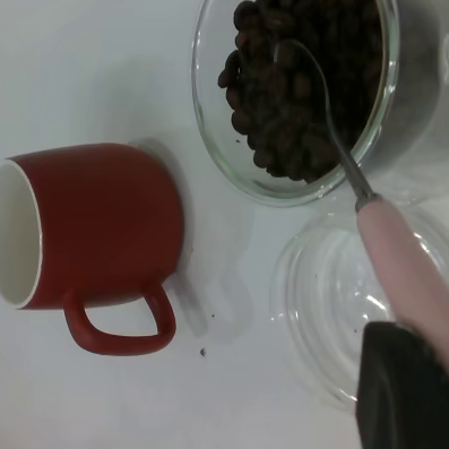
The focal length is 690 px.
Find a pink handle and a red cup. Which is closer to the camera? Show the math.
Pink handle: pixel (423, 302), depth ≈ 12.3 cm
Red cup: pixel (84, 219), depth ≈ 34.4 cm
Compare the depths: 12.3 < 34.4
Closer to the camera: pink handle
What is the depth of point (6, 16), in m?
0.567
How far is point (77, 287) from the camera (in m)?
0.347
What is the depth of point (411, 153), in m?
0.266
